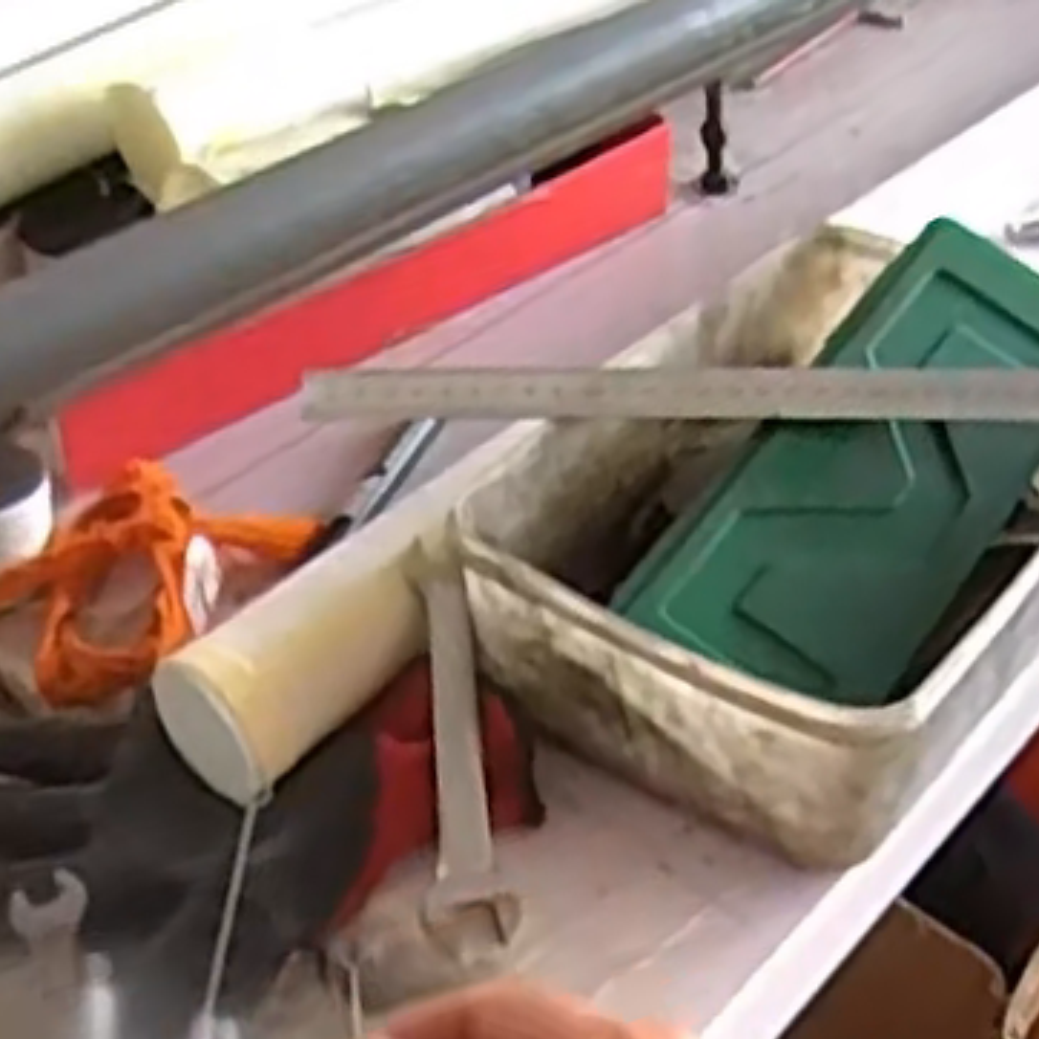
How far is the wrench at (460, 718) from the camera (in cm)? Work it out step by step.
Edge pixels: (415, 547), (487, 952)
Real size parallel to the image plane ≈ 13.1 cm
Size in the image = √((487 − 415)² + (952 − 547)²) = 411 px
Focal length ≈ 1700 px
Distance = focal length × real size ÷ size in the image = 1700 × 13.1 ÷ 411 = 54.2 cm
